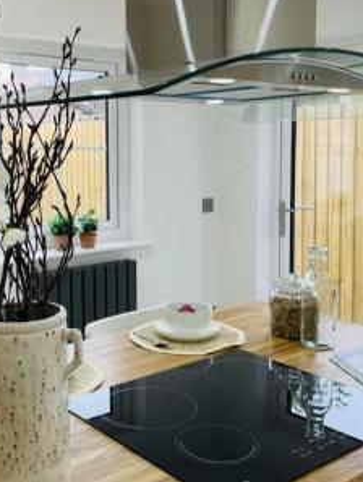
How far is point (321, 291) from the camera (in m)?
1.879
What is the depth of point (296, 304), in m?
1.963
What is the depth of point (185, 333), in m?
1.957
